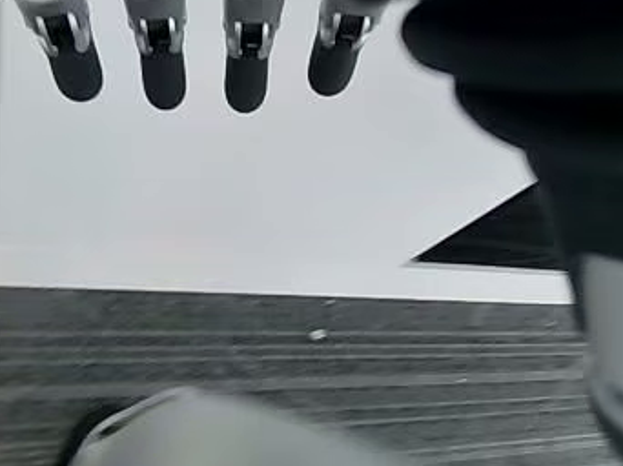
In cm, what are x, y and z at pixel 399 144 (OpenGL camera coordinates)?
(6.2, 6.3, -41.3)

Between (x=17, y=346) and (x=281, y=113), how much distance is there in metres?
0.340

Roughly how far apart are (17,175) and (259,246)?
0.229 m

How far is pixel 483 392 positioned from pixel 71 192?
55.0 cm

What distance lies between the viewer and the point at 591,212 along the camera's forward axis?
8.0 centimetres

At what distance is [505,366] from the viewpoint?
0.757m

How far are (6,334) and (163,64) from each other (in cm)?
44.4

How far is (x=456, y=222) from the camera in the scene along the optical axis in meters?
0.548

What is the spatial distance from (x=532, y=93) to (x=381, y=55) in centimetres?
27.3

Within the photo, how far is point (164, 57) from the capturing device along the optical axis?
5.88 inches

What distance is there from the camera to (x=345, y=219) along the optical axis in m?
0.507

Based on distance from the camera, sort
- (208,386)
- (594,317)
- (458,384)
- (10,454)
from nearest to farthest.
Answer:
(594,317), (10,454), (208,386), (458,384)

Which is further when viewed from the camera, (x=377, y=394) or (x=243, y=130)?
(x=377, y=394)

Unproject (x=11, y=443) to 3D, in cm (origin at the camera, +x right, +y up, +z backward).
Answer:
(-25.7, -18.1, -46.3)

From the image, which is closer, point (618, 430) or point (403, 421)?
point (618, 430)

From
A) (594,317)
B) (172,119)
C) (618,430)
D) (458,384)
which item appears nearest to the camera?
(594,317)

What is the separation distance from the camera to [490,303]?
79.7 centimetres

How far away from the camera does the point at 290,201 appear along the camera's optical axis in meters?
0.460

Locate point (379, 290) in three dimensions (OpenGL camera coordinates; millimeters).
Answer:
(79, -68, -690)

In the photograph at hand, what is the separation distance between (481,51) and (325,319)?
614mm

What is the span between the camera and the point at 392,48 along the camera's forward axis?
32.3 cm

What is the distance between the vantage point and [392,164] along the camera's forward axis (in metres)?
0.437

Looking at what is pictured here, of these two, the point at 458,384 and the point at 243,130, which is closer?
the point at 243,130
